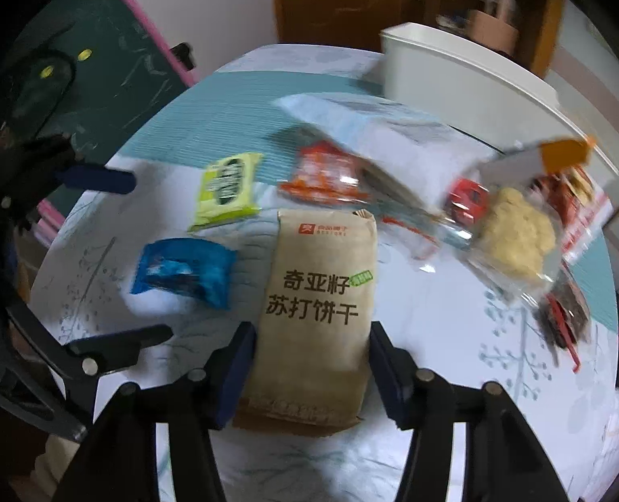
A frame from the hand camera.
Where in the image can you see a blue foil pack? (Use 'None' if it's out of view.) -> <184, 271>
Check the photo: how much farther is pixel <361, 221> than pixel <307, 367>? -> 35 mm
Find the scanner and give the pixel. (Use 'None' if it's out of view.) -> None
how about the white bin near <471, 86>, is it farther than 70 mm from the camera
Answer yes or no. (Use 'None' if it's out of view.) -> yes
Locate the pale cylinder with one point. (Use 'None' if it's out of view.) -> None
